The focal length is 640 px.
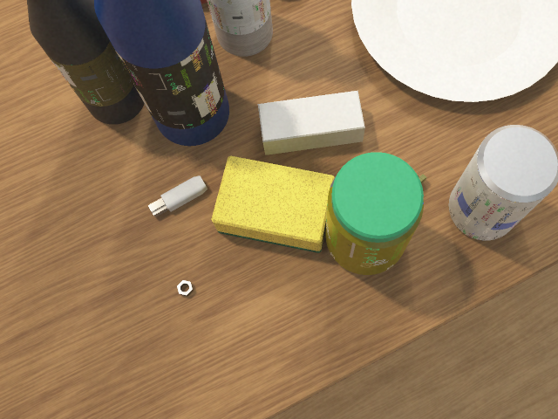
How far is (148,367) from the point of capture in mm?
579

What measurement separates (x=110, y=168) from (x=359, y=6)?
30.3cm

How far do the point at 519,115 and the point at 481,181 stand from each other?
0.18m

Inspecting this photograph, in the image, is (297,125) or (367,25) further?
(367,25)

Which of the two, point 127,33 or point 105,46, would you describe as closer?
point 127,33

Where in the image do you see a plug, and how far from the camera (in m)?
[178, 195], 0.614 m

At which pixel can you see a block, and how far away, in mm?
[311, 122], 607 mm

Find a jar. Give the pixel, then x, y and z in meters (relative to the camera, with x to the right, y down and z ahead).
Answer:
(372, 212), at (0.071, 0.002, 0.482)

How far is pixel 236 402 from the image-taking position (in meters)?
0.57

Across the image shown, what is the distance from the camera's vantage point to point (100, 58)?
21.69 inches

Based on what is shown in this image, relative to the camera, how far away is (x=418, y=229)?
60.4cm

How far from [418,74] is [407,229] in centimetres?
22.5

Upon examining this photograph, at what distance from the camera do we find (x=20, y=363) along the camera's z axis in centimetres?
58.7

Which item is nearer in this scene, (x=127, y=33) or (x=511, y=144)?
(x=127, y=33)

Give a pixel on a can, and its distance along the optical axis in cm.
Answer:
(504, 182), 48.7 cm

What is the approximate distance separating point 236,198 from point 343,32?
22.6cm

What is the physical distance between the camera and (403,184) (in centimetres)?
48.7

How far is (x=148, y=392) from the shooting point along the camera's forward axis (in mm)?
573

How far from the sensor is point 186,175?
634 mm

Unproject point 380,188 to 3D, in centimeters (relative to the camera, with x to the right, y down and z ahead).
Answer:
(7.8, -1.6, 48.7)

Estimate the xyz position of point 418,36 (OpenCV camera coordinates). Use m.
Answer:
(0.146, -0.181, 0.664)
